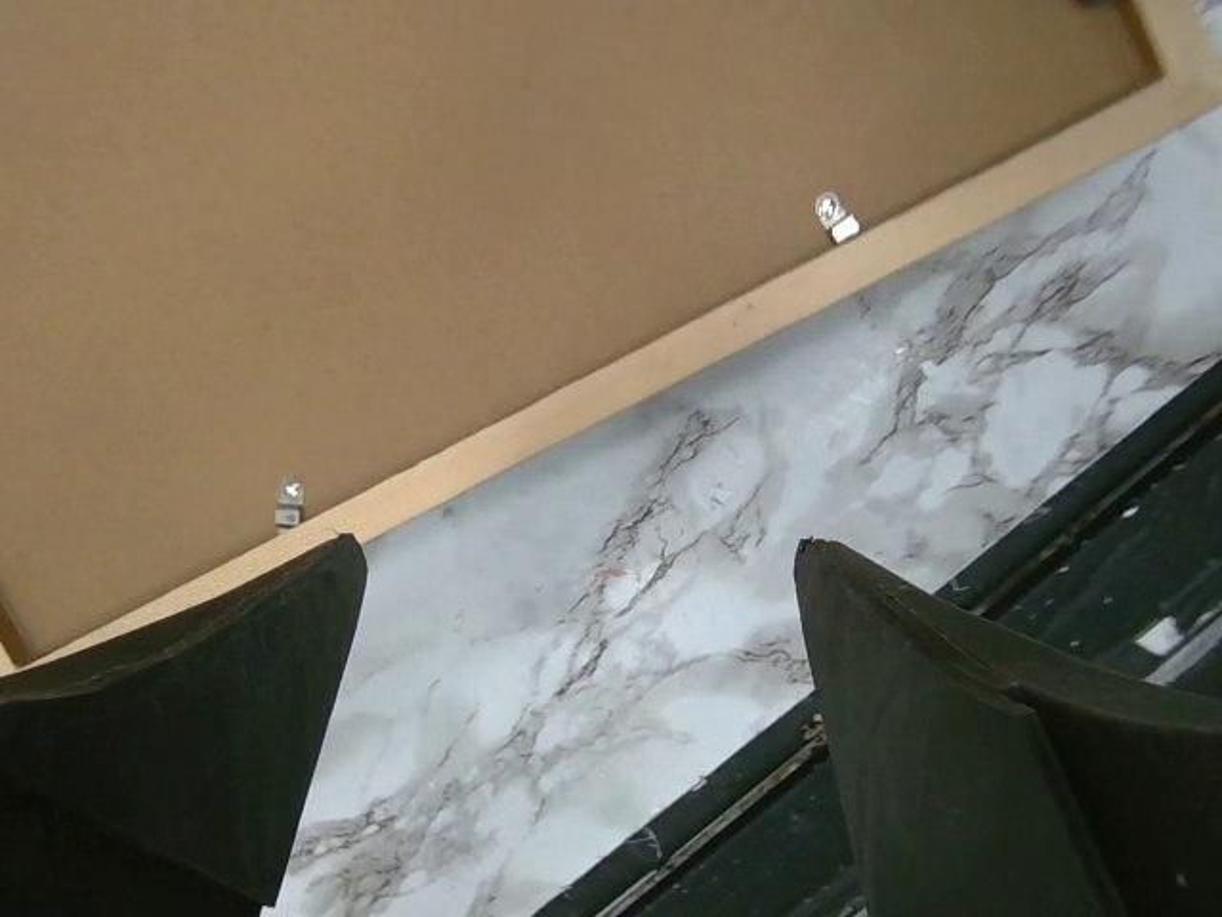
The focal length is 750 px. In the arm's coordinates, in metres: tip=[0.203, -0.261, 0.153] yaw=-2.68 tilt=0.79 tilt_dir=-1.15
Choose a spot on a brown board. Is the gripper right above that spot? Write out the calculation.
Brown board: pixel (316, 237)
Where the gripper would land: (586, 487)
Offset right in the image ≈ -0.093 m
Offset up in the image ≈ 0.091 m
Image right, in the arm's axes = (cos(yaw), sin(yaw)) = (cos(-2.68), sin(-2.68)) = (-0.895, -0.445)
Image up, in the arm's axes = (-sin(yaw), cos(yaw)) = (0.445, -0.895)
Move = offset right × image right + offset up × image up = -0.093 × (-0.895, -0.445) + 0.091 × (0.445, -0.895) = (0.124, -0.040) m
Goal = tip + move = (0.203, -0.261) + (0.124, -0.040) = (0.327, -0.301) m
Distance to move = √(0.124² + (-0.040)²) = 0.130 m
Lined up (within 0.02 m)? 0.130 ≥ 0.02, so no
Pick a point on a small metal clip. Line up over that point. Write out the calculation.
Small metal clip: pixel (837, 220)
Where the gripper would land: (586, 487)
Offset right in the image ≈ 0.085 m
Offset up in the image ≈ 0.093 m
Image right, in the arm's axes = (cos(yaw), sin(yaw)) = (cos(-2.68), sin(-2.68)) = (-0.895, -0.445)
Image up, in the arm's axes = (-sin(yaw), cos(yaw)) = (0.445, -0.895)
Move = offset right × image right + offset up × image up = 0.085 × (-0.895, -0.445) + 0.093 × (0.445, -0.895) = (-0.035, -0.121) m
Goal = tip + move = (0.203, -0.261) + (-0.035, -0.121) = (0.168, -0.382) m
Distance to move = √((-0.035)² + (-0.121)²) = 0.126 m
Lined up before the move (within 0.02 m)? 0.126 ≥ 0.02, so no
